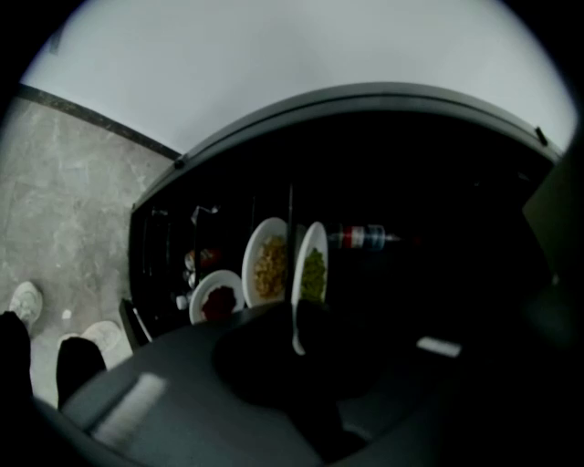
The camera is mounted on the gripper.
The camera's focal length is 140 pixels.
What's the camera depth reading for the bottle seen at [366, 238]? Answer in inches.
10.7
Which has the lower depth value, pixel [233, 140] or pixel [297, 111]?
pixel [297, 111]
Please determine how far apart the bottle seen at [366, 238] and pixel [233, 140] are. Answer in inches.
11.1
What is the direct line distance between pixel [199, 295] and pixel [246, 264]? Answer in inches.
6.6
How far is pixel [246, 264] from where the picture was taken? Answer in inches.
5.8
